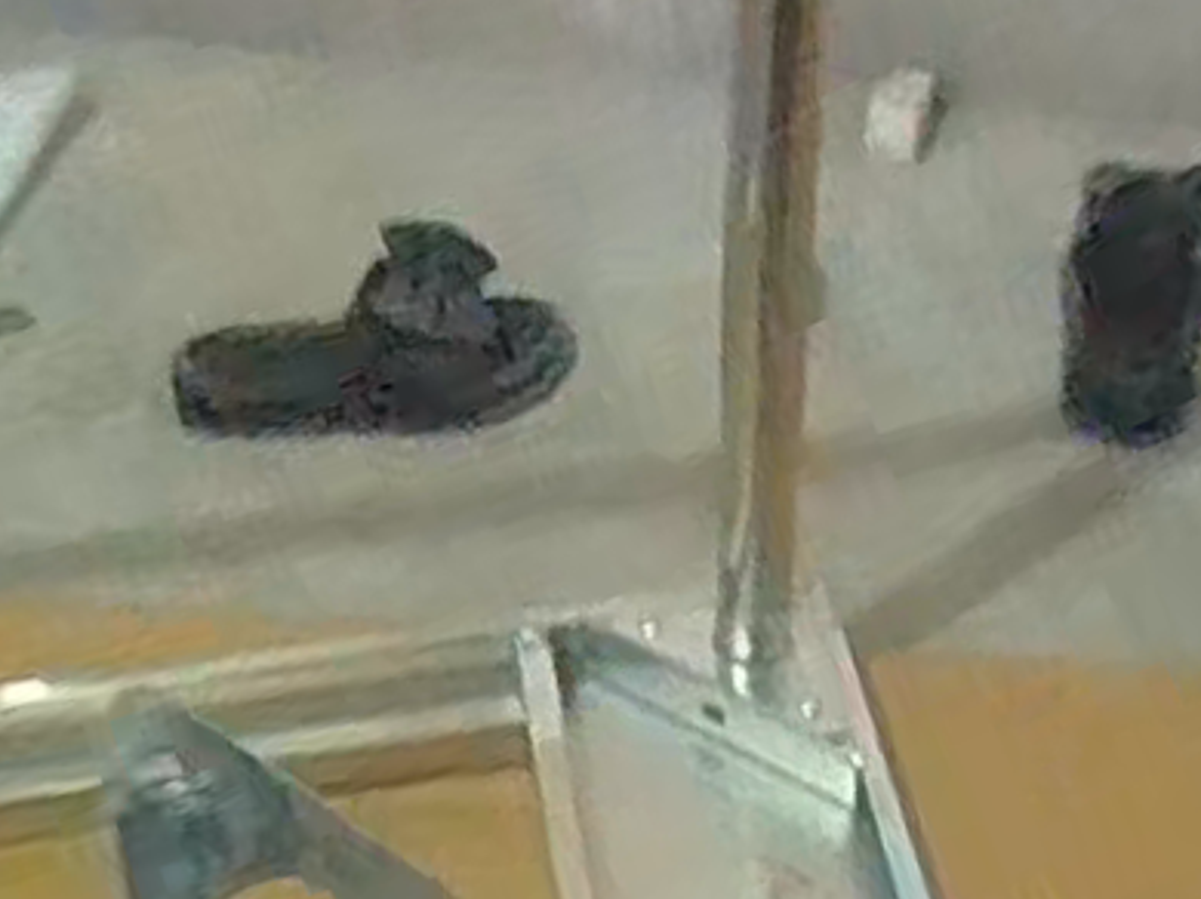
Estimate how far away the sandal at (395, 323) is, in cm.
112.4
